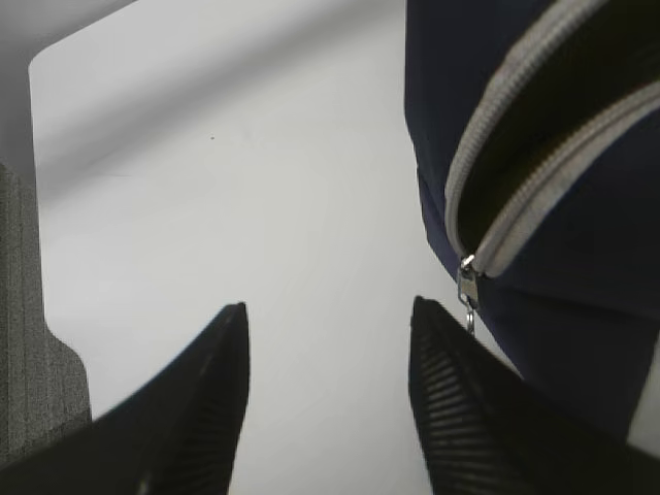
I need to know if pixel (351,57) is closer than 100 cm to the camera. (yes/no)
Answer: yes
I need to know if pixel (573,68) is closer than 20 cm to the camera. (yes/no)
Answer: yes
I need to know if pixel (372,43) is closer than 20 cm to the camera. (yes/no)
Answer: no
